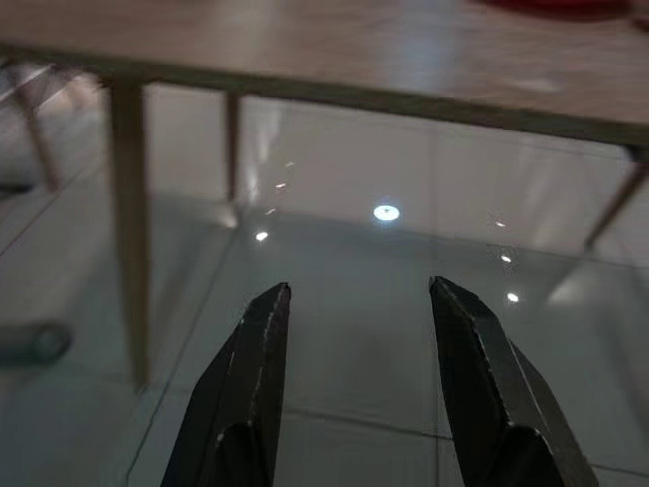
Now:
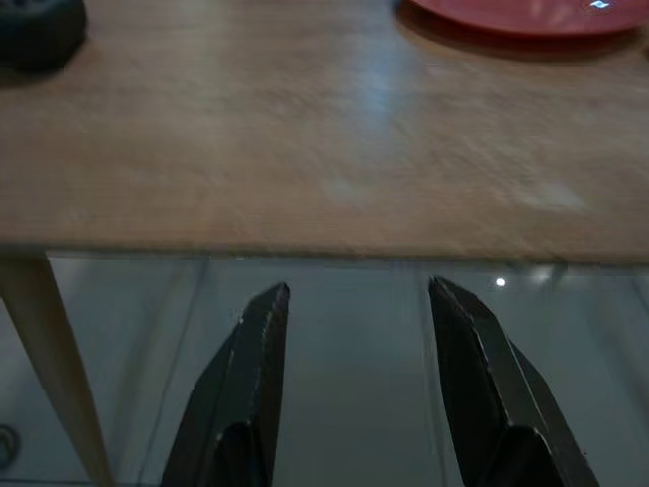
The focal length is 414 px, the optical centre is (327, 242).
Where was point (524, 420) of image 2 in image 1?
on the gripper
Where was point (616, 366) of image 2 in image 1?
out of view
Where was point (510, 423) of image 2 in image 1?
on the gripper
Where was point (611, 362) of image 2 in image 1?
out of view
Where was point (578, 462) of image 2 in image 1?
on the gripper
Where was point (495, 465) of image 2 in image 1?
on the gripper
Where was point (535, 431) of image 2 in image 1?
on the gripper
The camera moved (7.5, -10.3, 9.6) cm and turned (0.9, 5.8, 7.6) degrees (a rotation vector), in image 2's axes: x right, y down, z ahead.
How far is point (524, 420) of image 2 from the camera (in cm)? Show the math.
In image 1: it moves with the camera, so can't triangulate
Depth by eye ~ 6.5 cm
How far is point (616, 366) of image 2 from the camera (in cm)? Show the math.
In image 1: out of view, so can't triangulate
Depth by eye ~ 83.9 cm
